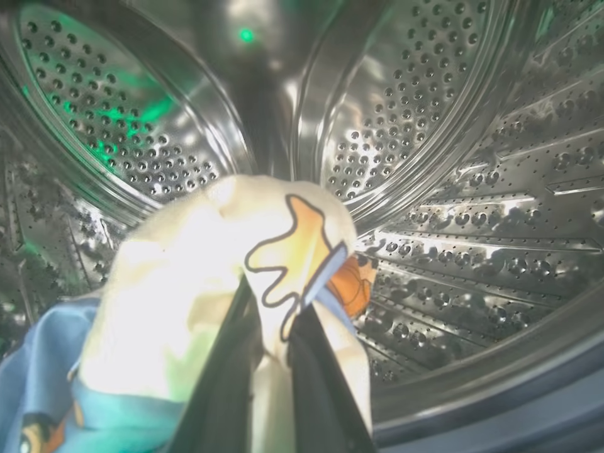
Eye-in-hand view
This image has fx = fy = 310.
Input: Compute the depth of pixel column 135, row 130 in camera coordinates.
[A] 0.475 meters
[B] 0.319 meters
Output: [B]
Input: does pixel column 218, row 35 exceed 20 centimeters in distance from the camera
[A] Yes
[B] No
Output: [A]
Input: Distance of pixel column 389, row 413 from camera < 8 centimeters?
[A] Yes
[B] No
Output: [B]
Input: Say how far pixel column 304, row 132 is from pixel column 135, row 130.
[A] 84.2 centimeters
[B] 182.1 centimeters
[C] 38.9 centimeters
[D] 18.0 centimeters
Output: [D]
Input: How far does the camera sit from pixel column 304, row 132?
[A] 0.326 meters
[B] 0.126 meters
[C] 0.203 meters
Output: [A]
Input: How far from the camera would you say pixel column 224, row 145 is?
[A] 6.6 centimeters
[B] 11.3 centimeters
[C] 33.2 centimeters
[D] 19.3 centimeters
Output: [C]
